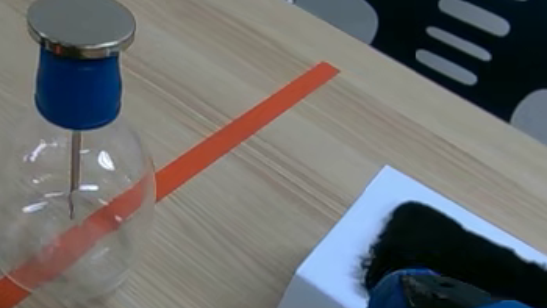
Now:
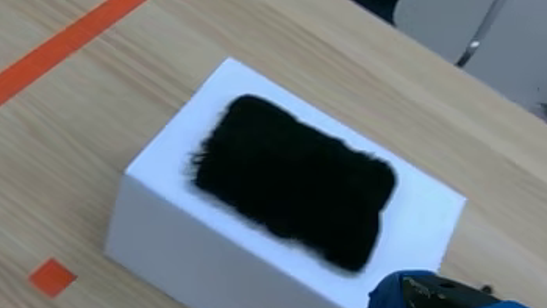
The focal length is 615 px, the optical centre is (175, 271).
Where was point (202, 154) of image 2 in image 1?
[371, 258]
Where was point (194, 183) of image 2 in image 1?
[363, 286]
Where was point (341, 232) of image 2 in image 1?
out of view
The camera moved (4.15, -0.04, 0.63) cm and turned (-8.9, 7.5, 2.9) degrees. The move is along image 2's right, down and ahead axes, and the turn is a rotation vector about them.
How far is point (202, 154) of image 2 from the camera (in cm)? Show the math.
Match in image 1: (371, 258)
Lens distortion: small
Without the rotation = (371, 258) rotated by (8.9, -7.5, -2.9) degrees = (284, 155)
Disparity in x = 284 - 202 = 82 px
Pixels from centre = 284 - 175 = 109 px
Depth = (focal length * move right - pixels from centre * move ahead) / disparity = (615 * 4.15 - 109 * 0.63) / 82 = (2552.25 - 68.67) / 82 = 2483.58 / 82 = 30.3 cm
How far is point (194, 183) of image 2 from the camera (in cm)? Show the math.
Match in image 1: (363, 286)
Lens distortion: small
Without the rotation = (363, 286) rotated by (8.9, -7.5, -2.9) degrees = (277, 184)
Disparity in x = 277 - 194 = 83 px
Pixels from centre = 277 - 175 = 102 px
Depth = (focal length * move right - pixels from centre * move ahead) / disparity = (615 * 4.15 - 102 * 0.63) / 83 = (2552.25 - 64.26) / 83 = 2487.99 / 83 = 30.0 cm
